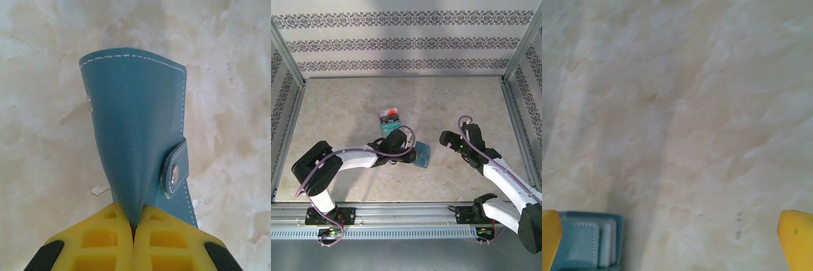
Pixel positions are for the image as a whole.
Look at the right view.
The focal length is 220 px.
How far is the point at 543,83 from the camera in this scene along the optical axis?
0.32m

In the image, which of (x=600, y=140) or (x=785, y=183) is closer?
(x=785, y=183)

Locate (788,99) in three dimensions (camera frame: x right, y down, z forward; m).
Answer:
(0.092, -0.030, 0.187)

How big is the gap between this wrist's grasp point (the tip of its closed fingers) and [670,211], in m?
0.11

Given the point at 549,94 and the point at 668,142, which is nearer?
the point at 668,142

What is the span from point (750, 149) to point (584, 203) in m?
0.18

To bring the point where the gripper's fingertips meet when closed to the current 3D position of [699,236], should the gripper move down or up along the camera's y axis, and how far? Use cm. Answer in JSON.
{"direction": "down", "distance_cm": 4.9}

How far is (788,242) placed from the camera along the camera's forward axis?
89 millimetres

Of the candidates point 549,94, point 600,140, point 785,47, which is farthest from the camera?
point 549,94

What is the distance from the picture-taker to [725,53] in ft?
0.72

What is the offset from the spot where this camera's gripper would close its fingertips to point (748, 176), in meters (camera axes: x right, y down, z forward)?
(0.061, -0.002, 0.091)

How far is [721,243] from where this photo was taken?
7.03 inches

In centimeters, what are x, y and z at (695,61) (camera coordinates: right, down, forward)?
(1.8, -7.6, 22.9)

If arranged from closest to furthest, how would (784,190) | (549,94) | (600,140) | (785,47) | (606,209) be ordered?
(784,190) < (785,47) < (606,209) < (600,140) < (549,94)

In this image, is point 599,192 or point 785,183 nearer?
point 785,183

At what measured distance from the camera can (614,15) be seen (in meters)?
0.29

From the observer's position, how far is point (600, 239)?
18.1cm

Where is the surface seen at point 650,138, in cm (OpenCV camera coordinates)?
(-2.8, 0.3, 22.7)

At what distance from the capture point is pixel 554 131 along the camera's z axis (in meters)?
0.28

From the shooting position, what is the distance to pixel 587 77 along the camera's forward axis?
0.935 feet

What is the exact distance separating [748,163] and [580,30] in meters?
0.30

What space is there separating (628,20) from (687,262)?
28.0 centimetres

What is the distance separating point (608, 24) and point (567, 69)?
0.08m

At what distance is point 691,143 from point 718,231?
7.9 centimetres

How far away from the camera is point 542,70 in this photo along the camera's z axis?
328 millimetres

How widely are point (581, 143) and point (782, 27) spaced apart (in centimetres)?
24.3

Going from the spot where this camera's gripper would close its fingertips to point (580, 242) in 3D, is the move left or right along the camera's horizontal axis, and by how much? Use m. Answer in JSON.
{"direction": "left", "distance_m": 0.077}
